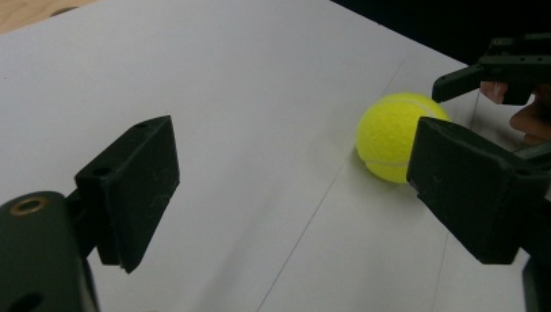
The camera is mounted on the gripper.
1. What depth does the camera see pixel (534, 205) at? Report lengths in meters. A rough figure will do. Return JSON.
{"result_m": 0.07}
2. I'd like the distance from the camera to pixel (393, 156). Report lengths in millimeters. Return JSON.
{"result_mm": 199}
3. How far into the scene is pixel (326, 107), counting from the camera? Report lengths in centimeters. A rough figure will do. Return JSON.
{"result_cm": 28}
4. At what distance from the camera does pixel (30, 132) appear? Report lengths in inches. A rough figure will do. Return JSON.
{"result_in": 8}
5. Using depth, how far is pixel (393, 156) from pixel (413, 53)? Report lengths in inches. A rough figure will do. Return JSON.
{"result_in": 9}
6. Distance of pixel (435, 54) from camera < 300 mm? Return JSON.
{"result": false}
